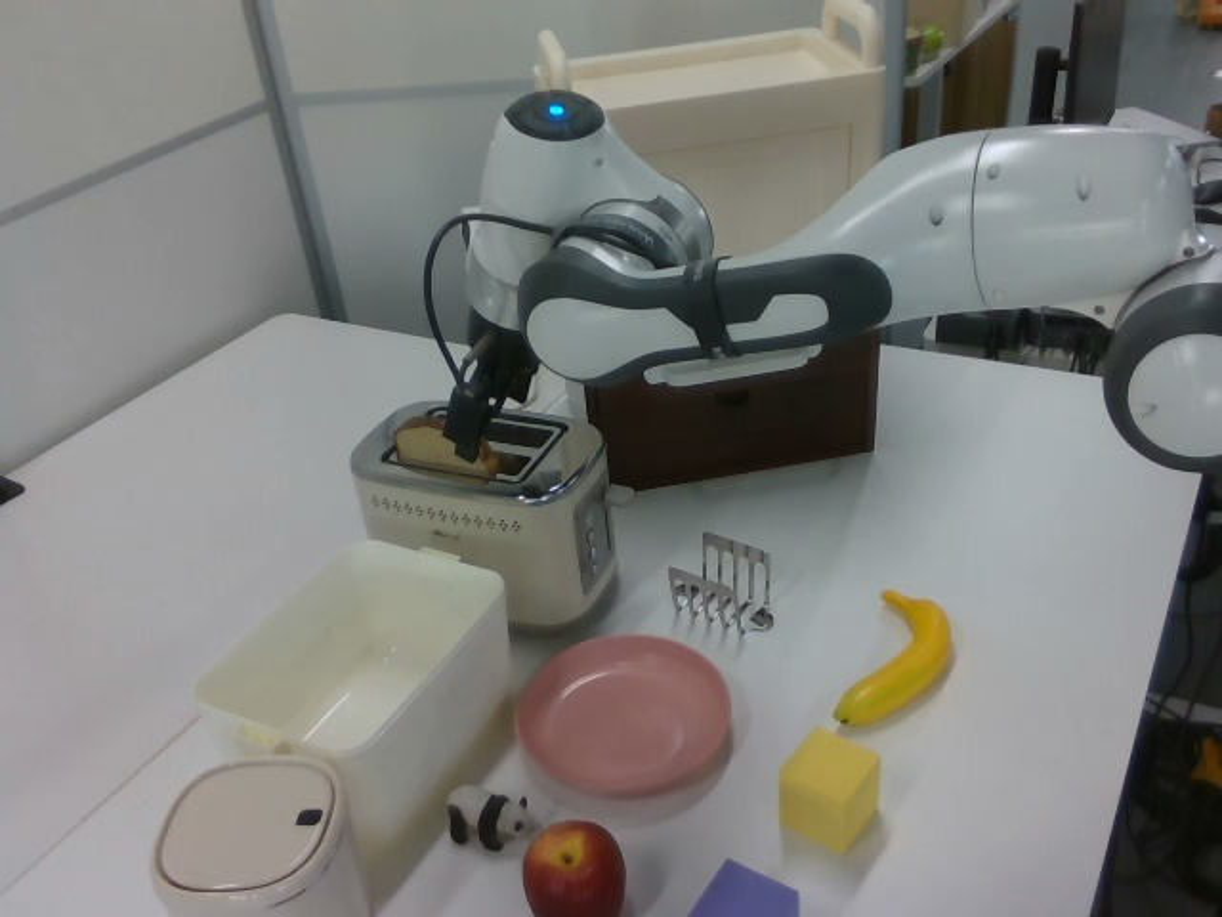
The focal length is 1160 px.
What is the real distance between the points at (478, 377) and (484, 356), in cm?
2.5
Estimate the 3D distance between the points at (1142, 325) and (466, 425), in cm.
54.5
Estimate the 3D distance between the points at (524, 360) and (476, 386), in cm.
4.7
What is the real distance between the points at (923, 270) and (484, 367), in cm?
40.5
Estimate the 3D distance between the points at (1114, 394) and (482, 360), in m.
0.512
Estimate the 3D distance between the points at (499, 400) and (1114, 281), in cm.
51.4
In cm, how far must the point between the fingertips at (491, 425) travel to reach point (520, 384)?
4.8
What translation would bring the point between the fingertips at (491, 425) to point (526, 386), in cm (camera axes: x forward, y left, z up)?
1.1, -3.1, 3.6
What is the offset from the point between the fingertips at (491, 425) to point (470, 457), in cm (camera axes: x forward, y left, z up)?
-4.0, 1.5, -3.0
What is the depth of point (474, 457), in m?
1.047
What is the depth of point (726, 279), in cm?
72.8
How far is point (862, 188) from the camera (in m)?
0.725
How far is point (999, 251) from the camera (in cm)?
68.0
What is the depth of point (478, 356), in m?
0.974
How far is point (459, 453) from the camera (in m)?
1.042
